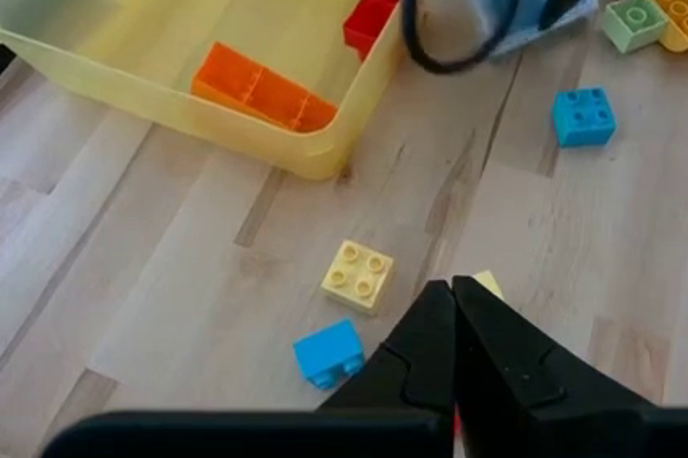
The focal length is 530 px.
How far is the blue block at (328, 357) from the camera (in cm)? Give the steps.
True span ≈ 3.2 cm
Edges: (301, 370), (360, 343)
Span in pixels = √((360 − 301)² + (370 − 343)²) = 65 px
Distance from the camera = focal length × true span / span in pixels = 530 × 3.2 / 65 = 26.1 cm
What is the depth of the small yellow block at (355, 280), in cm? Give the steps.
True span ≈ 3.3 cm
Edges: (346, 303), (369, 249)
Span in pixels = √((369 − 346)² + (303 − 249)²) = 59 px
Distance from the camera = focal length × true span / span in pixels = 530 × 3.3 / 59 = 29.6 cm
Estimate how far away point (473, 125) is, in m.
0.36
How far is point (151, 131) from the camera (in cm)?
36.2
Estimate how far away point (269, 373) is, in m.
0.29
